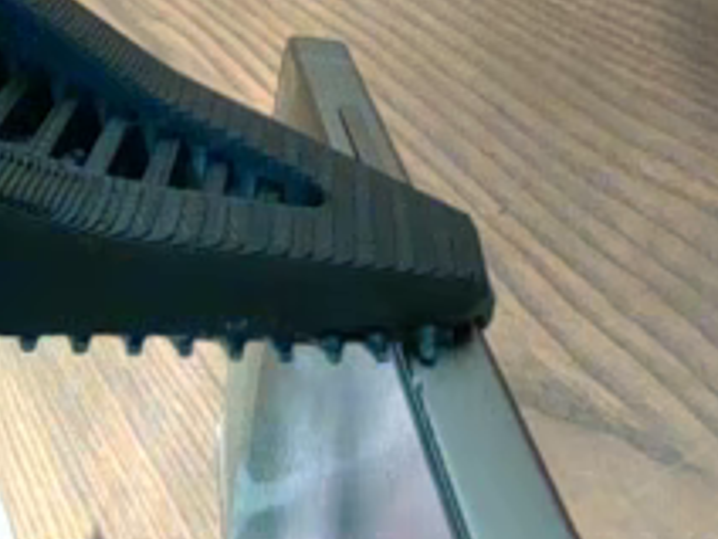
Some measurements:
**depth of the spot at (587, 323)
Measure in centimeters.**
About 27.1 cm.

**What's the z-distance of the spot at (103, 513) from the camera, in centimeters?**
About 46.5 cm.

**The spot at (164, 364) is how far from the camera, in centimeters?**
About 44.1 cm.

